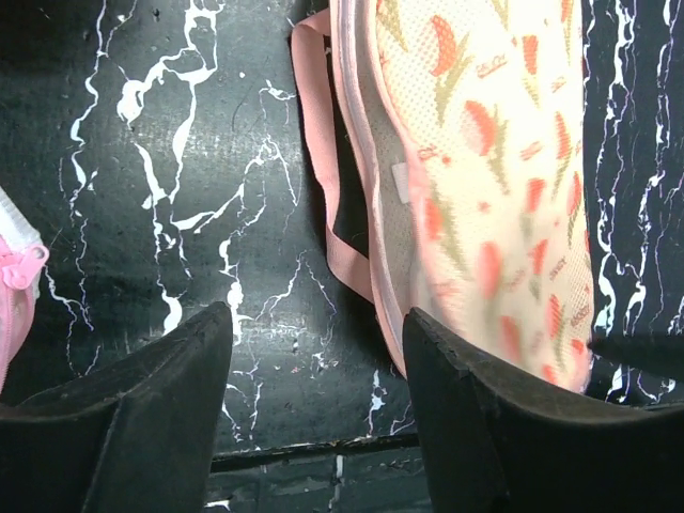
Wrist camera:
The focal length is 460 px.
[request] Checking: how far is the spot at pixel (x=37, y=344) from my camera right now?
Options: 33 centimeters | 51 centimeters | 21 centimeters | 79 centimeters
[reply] 21 centimeters
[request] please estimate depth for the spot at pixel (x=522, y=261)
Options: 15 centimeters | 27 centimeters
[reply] 27 centimeters
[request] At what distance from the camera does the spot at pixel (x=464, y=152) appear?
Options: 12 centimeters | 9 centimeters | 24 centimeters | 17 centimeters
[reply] 24 centimeters
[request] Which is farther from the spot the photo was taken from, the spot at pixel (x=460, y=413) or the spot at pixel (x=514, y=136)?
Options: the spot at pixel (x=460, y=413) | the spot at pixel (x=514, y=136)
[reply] the spot at pixel (x=514, y=136)
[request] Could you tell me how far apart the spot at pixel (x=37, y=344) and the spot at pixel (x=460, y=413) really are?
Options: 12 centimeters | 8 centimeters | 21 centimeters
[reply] 21 centimeters
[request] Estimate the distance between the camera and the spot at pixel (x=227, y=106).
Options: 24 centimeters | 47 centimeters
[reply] 24 centimeters
